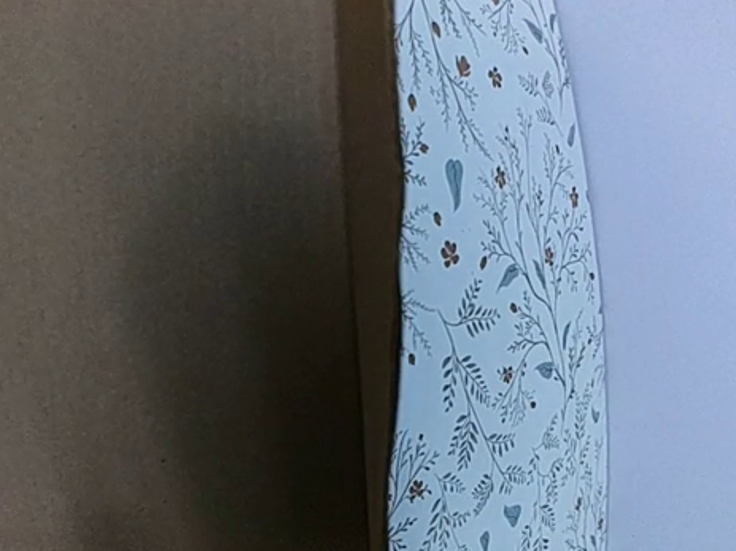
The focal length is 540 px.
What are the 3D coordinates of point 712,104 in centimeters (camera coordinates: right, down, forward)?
(28.9, -15.0, 38.0)

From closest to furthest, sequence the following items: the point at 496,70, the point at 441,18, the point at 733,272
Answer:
the point at 441,18
the point at 496,70
the point at 733,272

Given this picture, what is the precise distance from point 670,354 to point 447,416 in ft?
0.917

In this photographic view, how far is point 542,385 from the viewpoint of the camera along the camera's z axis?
413mm

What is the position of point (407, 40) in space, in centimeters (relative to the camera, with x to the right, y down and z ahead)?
(2.3, -13.9, 30.0)

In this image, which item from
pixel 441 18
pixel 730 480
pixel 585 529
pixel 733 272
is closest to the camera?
pixel 441 18

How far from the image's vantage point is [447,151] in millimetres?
324

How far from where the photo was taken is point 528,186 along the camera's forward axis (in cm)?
39.5

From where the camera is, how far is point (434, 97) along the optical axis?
31.6 cm

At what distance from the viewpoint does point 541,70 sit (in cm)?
41.7

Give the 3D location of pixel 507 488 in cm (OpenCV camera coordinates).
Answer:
(10.6, 16.0, 37.8)

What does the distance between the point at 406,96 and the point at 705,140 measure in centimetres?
28.3

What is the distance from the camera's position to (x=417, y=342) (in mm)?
302

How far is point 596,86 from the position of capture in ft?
1.473

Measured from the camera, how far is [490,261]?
35.5 cm

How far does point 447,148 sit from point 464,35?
0.289ft

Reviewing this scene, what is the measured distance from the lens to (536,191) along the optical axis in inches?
15.92

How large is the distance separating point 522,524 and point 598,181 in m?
0.315

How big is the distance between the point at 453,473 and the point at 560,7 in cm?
41.8

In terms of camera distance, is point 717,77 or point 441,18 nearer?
point 441,18

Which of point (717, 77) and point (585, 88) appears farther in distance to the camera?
point (585, 88)

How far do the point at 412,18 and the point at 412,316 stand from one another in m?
0.178

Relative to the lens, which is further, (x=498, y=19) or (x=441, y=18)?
(x=498, y=19)
